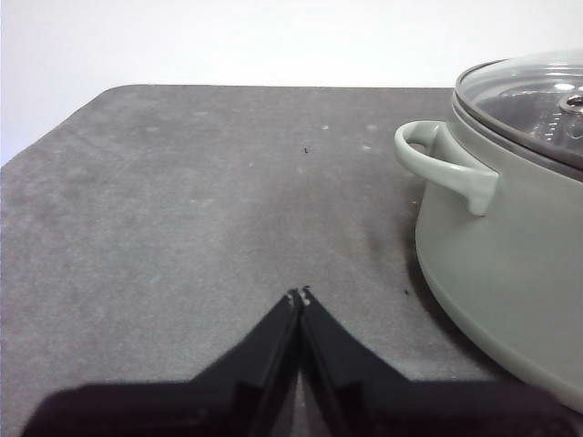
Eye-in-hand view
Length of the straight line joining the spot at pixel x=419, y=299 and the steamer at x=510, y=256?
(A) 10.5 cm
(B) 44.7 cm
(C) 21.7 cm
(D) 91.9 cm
A

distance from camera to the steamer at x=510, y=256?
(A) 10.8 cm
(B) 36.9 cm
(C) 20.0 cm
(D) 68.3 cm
C

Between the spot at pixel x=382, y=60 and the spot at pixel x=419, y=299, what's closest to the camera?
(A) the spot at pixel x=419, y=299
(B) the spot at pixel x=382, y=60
A

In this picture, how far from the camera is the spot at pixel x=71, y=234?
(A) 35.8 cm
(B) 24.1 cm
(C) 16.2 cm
A

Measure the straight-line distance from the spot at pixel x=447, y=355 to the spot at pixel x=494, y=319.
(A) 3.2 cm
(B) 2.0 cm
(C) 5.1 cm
C

